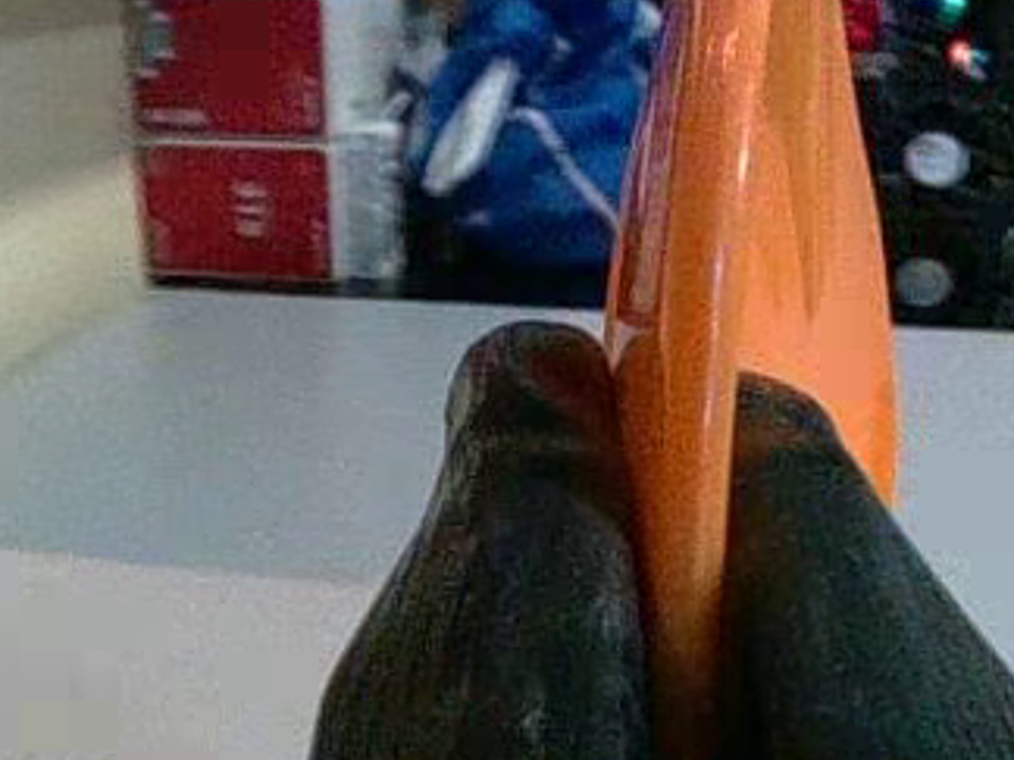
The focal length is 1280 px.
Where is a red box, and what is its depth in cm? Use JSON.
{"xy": [230, 64], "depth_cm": 89.0}
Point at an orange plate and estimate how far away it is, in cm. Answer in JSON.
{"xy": [802, 301], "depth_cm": 17.4}
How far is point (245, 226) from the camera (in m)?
0.917
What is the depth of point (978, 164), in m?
1.095
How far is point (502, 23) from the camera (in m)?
0.939
